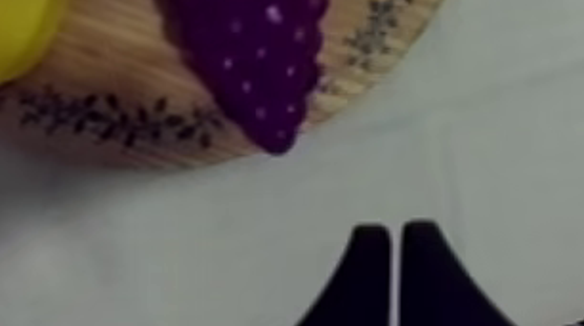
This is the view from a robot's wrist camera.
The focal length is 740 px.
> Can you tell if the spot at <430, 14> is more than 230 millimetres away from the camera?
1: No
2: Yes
2: Yes
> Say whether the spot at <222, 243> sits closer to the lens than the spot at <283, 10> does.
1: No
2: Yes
1: No
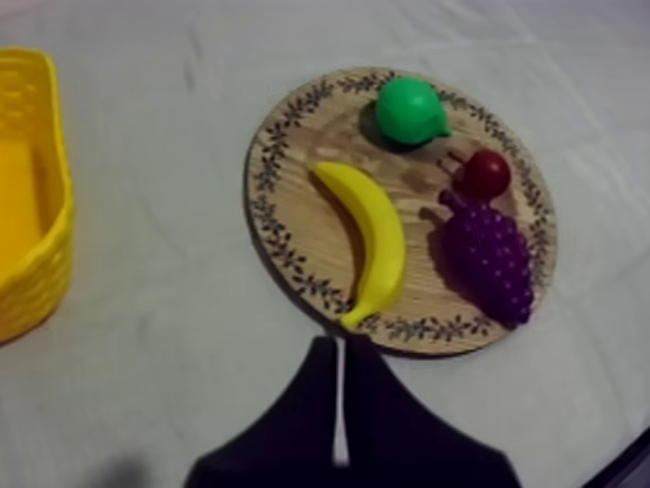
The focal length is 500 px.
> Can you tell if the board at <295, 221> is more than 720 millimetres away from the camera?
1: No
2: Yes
1: No
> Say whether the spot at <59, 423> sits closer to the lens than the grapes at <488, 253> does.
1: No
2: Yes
2: Yes
